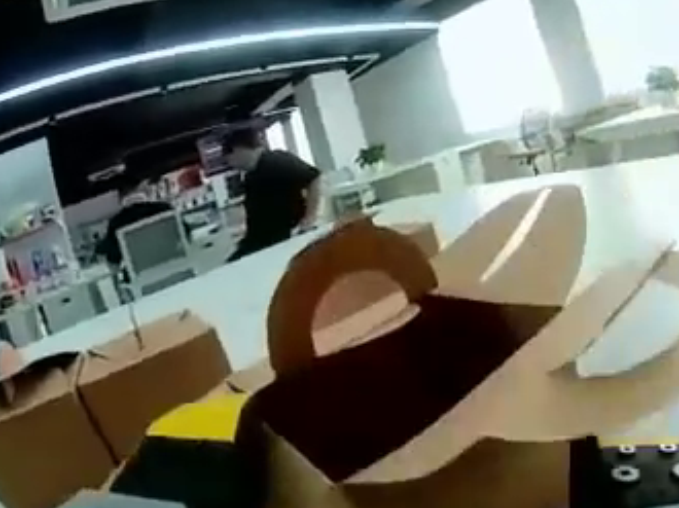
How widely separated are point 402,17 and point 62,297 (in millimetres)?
4360

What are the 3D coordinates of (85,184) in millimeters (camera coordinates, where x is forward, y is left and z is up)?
(5230, 3569, 853)

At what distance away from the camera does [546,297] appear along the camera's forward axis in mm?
150

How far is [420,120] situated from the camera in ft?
16.940

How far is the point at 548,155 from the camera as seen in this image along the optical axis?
3856 millimetres

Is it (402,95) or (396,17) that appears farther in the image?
(402,95)

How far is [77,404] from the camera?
206 millimetres

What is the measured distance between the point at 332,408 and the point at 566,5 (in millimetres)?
4642

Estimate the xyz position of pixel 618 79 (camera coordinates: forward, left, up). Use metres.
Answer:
(3.251, -2.620, 1.636)

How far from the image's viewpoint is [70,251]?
10.918 ft

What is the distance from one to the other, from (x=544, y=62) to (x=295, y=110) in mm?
3276

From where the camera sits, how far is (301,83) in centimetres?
541.5

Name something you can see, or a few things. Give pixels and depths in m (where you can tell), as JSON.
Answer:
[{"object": "person", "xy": [266, 194], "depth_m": 2.296}, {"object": "paper box", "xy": [424, 472]}]

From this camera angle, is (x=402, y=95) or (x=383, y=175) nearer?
(x=383, y=175)

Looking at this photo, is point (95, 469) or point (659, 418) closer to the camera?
point (659, 418)

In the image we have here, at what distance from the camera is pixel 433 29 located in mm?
4581

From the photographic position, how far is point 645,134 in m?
1.809

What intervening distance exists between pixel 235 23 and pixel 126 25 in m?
1.099
